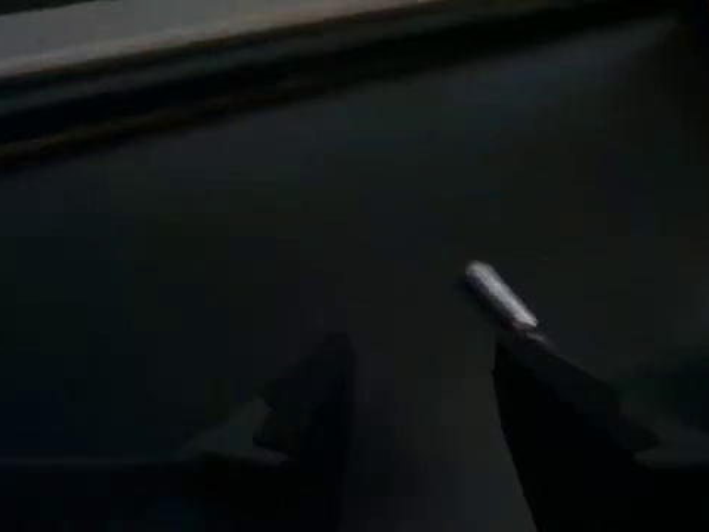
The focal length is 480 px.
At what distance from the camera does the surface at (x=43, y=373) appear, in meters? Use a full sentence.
The surface at (x=43, y=373) lies at roughly 0.173 m from the camera.
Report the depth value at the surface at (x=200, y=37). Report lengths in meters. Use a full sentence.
The distance between the lens and the surface at (x=200, y=37) is 0.216 m.
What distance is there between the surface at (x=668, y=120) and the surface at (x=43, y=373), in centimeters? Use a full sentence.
The segment joining the surface at (x=668, y=120) and the surface at (x=43, y=373) has a length of 32.7 cm.
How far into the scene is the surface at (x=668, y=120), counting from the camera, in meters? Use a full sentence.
Along the camera's viewing axis, the surface at (x=668, y=120) is 0.264 m out.
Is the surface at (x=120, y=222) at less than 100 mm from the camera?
No
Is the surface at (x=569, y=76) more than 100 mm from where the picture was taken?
Yes
